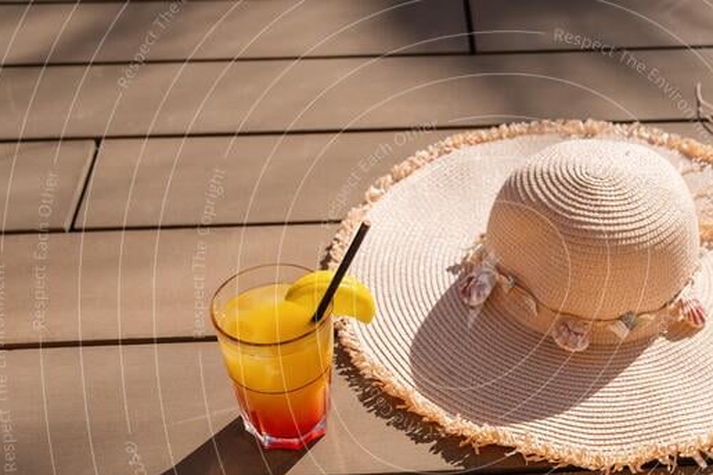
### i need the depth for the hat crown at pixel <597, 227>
119.4 cm from the camera.

